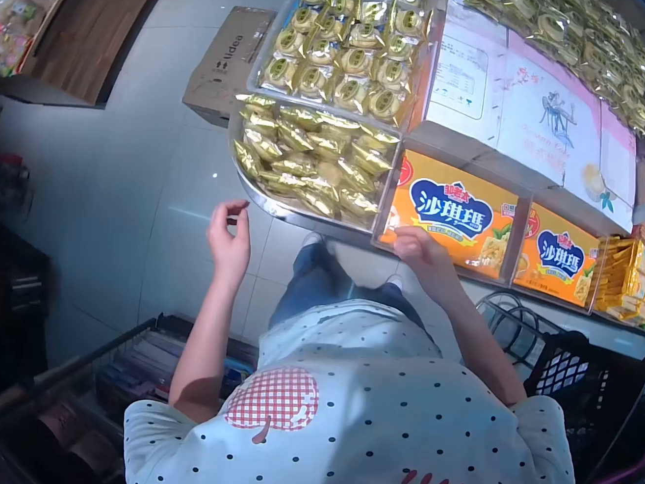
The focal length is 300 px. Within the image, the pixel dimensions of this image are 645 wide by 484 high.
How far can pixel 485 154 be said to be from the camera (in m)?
0.45

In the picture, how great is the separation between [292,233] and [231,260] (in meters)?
1.39

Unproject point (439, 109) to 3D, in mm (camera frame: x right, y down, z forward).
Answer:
(177, -199, 403)

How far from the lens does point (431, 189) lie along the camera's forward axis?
1.682 feet

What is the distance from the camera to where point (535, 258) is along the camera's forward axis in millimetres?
524

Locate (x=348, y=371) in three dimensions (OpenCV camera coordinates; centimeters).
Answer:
(2.2, 11.0, 24.2)

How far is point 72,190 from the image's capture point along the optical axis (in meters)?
1.25

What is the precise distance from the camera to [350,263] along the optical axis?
140.9 centimetres

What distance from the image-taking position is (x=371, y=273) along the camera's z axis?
4.593ft

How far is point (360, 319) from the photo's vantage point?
0.38 m

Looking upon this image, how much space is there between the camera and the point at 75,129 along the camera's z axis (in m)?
1.19

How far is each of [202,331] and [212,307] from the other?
1.45 inches

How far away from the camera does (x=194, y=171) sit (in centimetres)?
139.2

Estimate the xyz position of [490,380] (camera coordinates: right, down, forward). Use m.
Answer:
(0.227, 0.187, 0.333)
